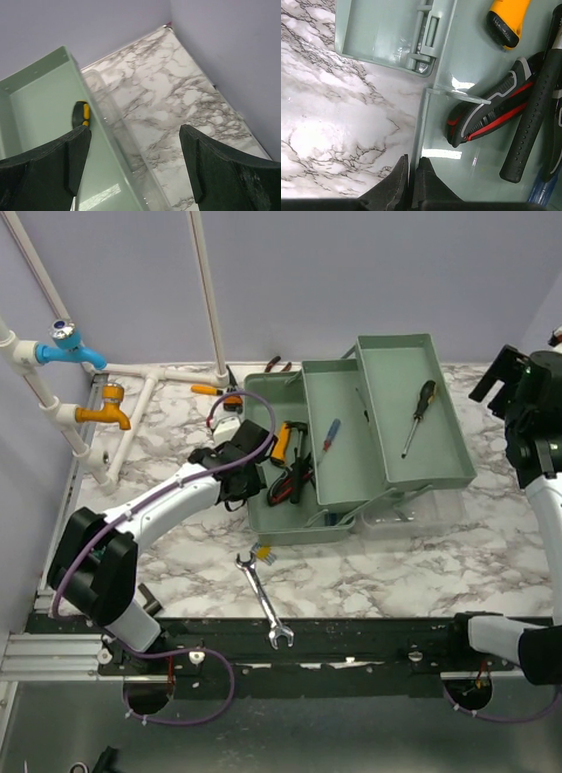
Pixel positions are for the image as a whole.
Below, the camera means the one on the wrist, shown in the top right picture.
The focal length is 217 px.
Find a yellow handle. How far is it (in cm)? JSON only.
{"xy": [509, 19], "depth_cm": 19.2}
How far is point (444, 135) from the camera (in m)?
0.23
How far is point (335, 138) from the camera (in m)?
0.22
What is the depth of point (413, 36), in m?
0.20
